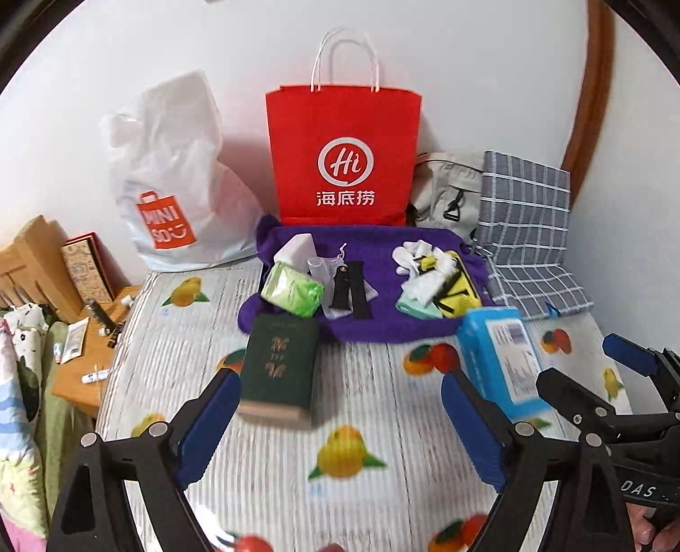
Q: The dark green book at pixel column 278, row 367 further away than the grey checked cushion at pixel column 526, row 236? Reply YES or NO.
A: NO
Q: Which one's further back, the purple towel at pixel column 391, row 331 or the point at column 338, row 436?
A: The purple towel at pixel column 391, row 331
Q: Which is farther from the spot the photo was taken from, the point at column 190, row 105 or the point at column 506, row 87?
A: The point at column 506, row 87
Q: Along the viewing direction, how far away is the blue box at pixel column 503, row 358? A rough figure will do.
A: 281 mm
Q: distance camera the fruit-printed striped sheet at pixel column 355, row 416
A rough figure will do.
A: 291 mm
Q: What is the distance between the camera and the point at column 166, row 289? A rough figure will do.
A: 415 mm
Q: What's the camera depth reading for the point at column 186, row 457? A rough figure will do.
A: 60 mm
